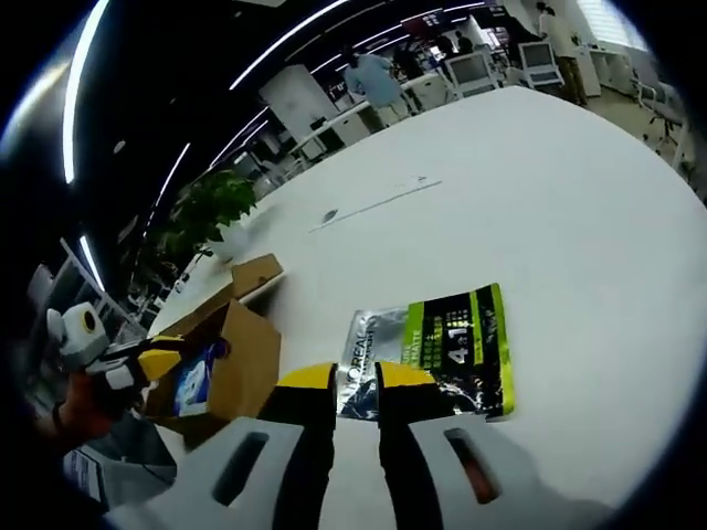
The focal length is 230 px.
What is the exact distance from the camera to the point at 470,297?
202mm

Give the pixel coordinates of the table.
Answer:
(574, 210)

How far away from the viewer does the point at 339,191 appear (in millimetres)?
589

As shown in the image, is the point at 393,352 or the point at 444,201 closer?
the point at 393,352

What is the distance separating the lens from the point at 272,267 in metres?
0.384

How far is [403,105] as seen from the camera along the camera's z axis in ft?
7.125

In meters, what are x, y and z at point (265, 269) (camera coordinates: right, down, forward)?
(-0.144, 0.014, 0.358)

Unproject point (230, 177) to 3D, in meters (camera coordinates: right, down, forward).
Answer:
(-0.415, -0.281, 0.664)

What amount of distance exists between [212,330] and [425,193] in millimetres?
407

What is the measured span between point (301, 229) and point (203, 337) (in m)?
0.340

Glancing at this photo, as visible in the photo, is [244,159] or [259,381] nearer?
[259,381]

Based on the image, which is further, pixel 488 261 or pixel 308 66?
pixel 308 66

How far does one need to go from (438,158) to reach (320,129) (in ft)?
10.641

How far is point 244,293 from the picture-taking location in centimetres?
28.2

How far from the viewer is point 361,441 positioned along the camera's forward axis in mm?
159

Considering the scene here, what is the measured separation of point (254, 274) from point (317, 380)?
0.876 feet

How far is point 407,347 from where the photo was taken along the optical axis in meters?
0.204

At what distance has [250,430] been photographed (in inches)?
2.12
